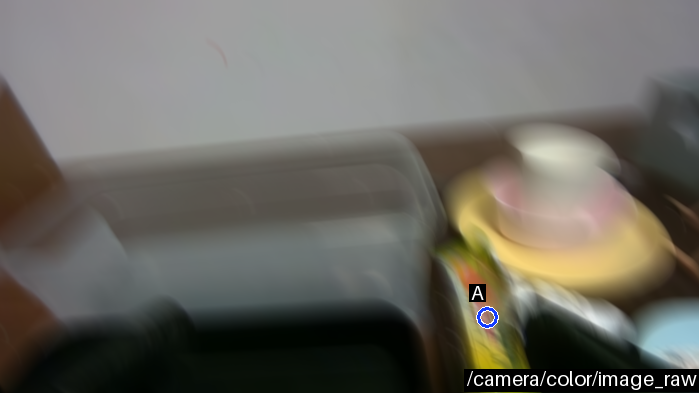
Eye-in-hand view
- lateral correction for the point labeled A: right
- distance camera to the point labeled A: 26.3 centimetres
